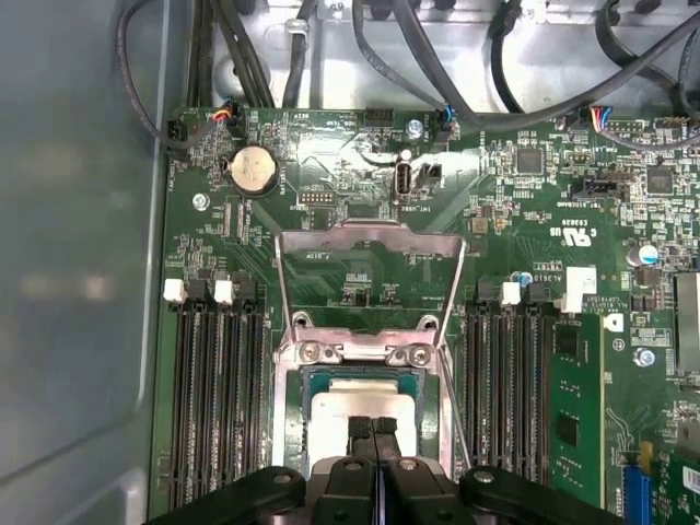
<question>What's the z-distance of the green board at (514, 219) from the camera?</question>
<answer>0.191 m</answer>
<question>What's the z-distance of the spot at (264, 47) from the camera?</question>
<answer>0.217 m</answer>
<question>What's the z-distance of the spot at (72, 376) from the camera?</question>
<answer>0.136 m</answer>
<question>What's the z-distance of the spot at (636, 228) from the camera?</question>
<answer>0.190 m</answer>
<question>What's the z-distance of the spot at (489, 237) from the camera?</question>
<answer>0.191 m</answer>
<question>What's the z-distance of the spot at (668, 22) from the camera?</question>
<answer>0.214 m</answer>
